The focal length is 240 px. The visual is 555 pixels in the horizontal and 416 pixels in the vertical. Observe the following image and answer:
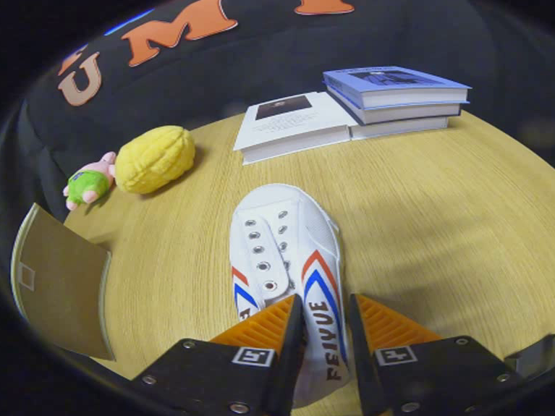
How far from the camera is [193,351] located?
0.072 meters

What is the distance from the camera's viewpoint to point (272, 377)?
6.1 centimetres

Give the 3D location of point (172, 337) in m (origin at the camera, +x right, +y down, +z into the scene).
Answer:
(-0.107, 0.134, 0.176)

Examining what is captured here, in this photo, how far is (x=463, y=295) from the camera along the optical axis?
0.417ft

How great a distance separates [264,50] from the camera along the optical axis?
52.1 cm

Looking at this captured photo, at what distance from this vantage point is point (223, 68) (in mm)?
560

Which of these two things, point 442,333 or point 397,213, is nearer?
point 442,333

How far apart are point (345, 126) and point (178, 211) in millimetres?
271

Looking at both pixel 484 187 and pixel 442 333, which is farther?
pixel 484 187

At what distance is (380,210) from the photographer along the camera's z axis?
0.215 m

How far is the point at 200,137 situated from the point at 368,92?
0.389 metres

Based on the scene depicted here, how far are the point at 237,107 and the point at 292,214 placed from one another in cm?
61.4

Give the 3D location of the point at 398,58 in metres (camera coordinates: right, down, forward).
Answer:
(0.322, -0.522, 0.503)

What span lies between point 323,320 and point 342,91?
1.242ft

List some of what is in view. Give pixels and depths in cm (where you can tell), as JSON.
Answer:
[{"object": "white book", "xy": [291, 126], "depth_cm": 34.3}, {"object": "storage box", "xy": [62, 287]}, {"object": "white canvas shoe", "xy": [283, 237], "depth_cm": 17.4}, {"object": "yellow plush", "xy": [155, 158], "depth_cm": 31.8}, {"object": "round wooden table", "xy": [472, 237], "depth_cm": 15.9}]

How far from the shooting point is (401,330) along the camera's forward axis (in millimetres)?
84

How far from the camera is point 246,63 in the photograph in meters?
0.552

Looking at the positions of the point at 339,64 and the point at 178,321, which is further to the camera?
the point at 339,64
